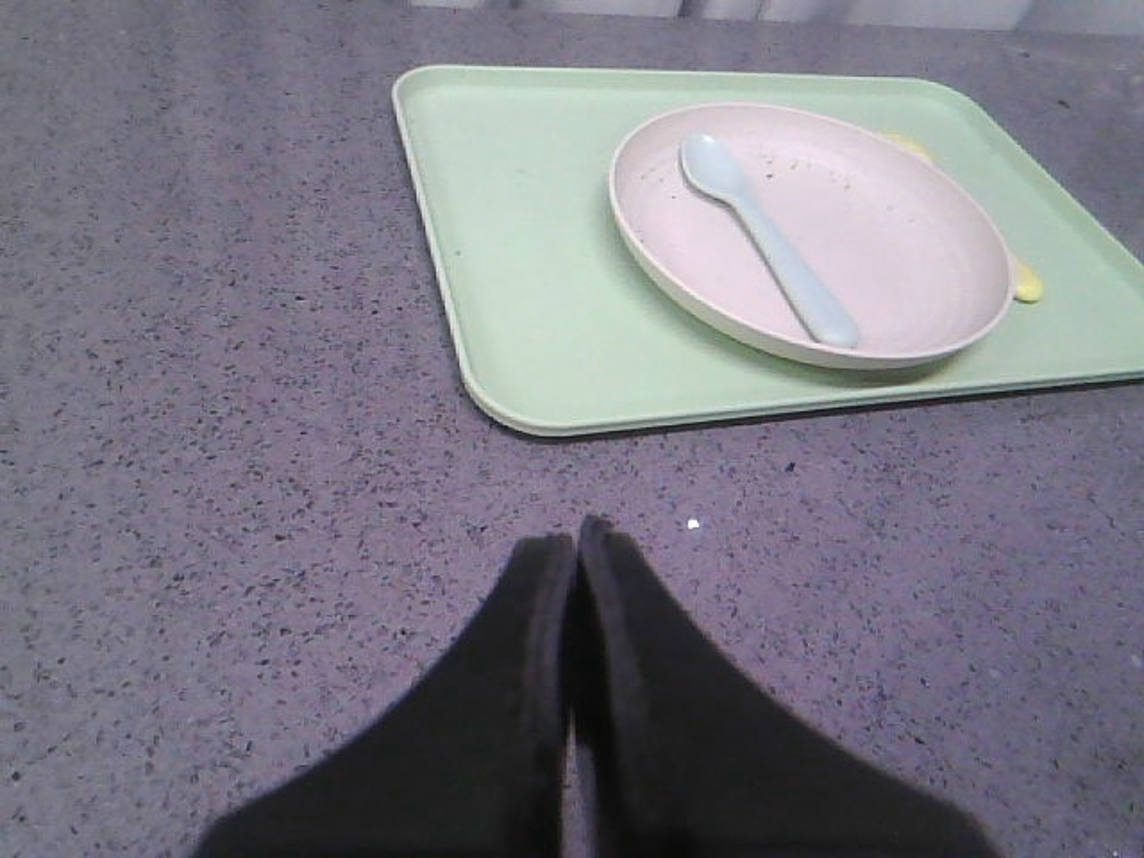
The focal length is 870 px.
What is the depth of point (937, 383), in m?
0.377
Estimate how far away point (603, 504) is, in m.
0.322
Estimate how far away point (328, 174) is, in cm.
42.7
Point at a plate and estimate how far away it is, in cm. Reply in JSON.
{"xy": [900, 242], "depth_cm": 45.8}
